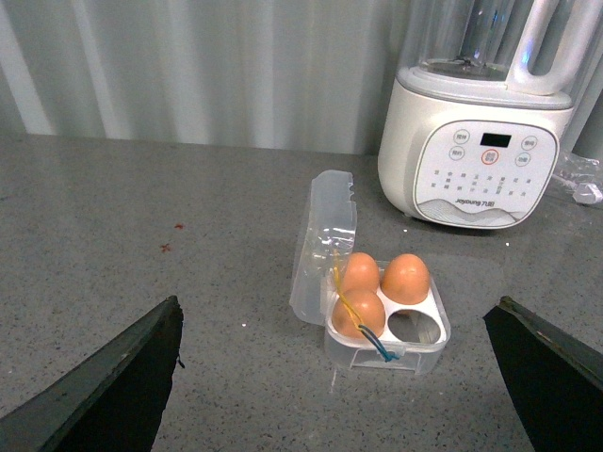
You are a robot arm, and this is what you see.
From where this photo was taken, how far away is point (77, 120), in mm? 708 mm
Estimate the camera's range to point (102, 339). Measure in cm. 31.5 cm
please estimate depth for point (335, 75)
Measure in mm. 636 mm
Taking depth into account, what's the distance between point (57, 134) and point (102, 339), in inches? 23.3 in
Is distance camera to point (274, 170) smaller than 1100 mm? yes
